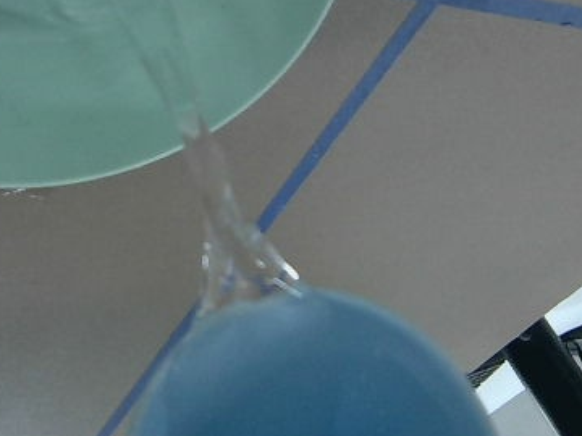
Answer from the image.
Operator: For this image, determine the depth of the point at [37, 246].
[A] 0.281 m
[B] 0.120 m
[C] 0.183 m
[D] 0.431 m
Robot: A
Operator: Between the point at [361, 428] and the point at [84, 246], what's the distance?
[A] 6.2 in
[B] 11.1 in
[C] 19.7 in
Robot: A
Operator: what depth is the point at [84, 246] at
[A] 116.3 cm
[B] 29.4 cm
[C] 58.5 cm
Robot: B
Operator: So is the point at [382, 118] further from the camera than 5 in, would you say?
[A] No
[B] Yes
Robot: B
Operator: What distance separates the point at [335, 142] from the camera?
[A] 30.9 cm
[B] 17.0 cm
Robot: A
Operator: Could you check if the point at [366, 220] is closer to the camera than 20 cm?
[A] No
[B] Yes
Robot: A
